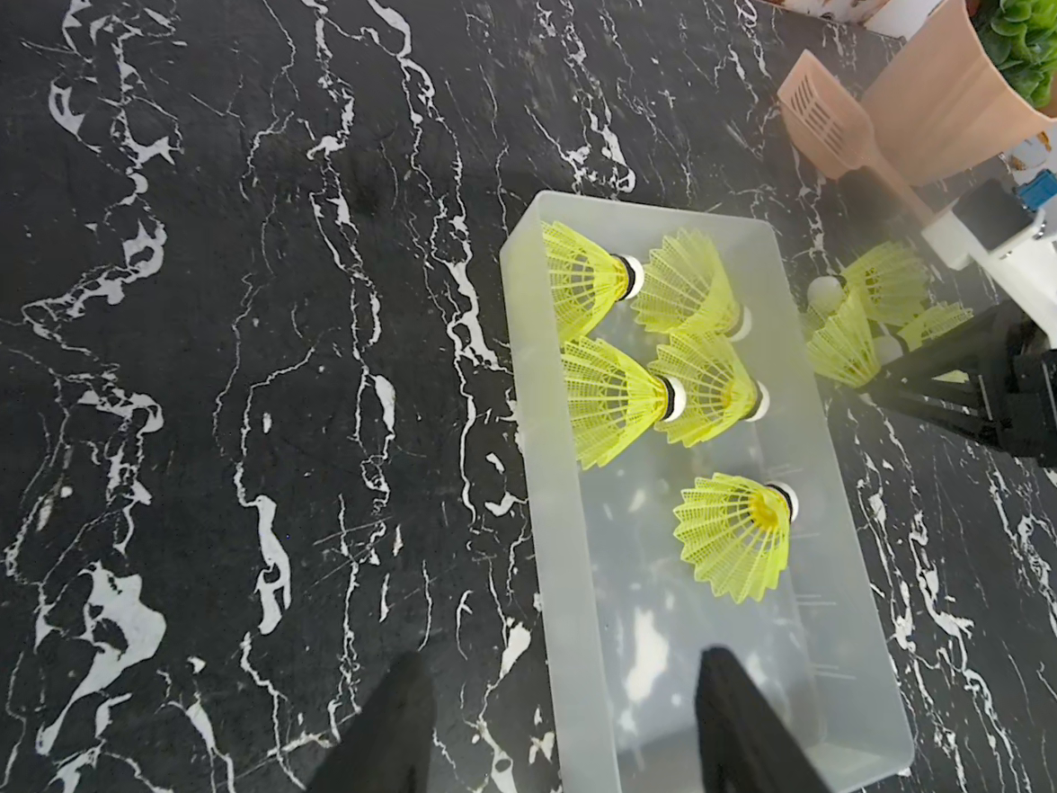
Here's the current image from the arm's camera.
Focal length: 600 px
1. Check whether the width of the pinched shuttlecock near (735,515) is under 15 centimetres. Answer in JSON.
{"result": true}
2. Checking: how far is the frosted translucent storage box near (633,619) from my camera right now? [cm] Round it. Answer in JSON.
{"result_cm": 32}
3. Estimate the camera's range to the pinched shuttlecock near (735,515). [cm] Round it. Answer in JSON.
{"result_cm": 33}
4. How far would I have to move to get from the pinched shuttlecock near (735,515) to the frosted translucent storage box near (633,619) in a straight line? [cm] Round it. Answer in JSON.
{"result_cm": 8}
